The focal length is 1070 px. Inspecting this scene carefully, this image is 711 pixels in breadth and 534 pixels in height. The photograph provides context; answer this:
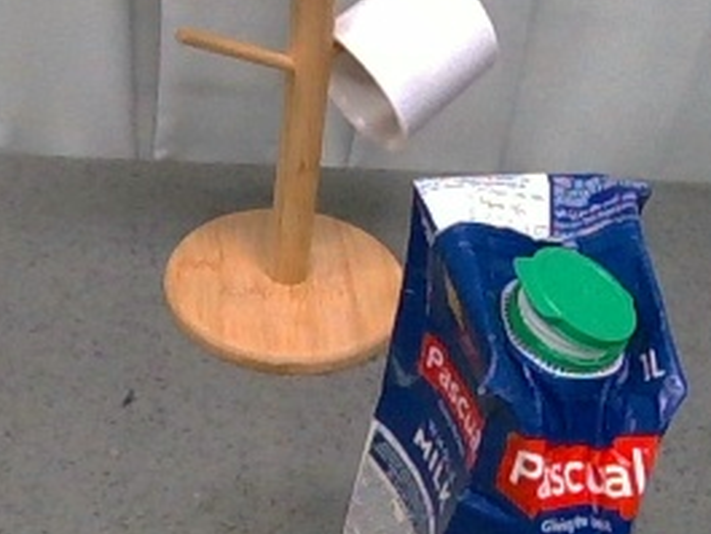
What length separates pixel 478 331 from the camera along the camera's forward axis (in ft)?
0.889

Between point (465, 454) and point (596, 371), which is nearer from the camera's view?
point (596, 371)

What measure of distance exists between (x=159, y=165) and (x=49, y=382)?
0.214m

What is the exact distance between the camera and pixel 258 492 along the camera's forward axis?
467 mm

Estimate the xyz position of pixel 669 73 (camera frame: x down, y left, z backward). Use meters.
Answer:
(-0.121, -0.195, -0.692)

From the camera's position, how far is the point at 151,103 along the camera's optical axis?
67.3 centimetres

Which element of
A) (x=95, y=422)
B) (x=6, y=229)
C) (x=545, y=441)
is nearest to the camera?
(x=545, y=441)

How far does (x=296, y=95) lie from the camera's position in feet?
1.651

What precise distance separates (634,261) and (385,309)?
28.4cm

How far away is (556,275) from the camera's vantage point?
0.897ft

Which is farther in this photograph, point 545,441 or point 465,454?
point 465,454

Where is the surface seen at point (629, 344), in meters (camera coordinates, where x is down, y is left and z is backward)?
(0.020, -0.069, -0.282)

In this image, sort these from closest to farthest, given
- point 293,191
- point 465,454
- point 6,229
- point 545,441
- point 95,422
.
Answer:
point 545,441 → point 465,454 → point 95,422 → point 293,191 → point 6,229

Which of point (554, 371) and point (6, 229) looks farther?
point (6, 229)

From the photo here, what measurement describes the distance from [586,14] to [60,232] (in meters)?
0.345

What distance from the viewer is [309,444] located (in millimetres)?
495

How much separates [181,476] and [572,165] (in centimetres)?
37.9

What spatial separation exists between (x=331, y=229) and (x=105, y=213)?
13.5 cm

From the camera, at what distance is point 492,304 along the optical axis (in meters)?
0.273

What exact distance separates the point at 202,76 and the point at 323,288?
0.172 m

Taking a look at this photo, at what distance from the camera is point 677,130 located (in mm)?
720

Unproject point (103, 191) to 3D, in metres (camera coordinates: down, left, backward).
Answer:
(-0.046, 0.155, -0.646)

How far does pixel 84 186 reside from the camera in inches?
25.55
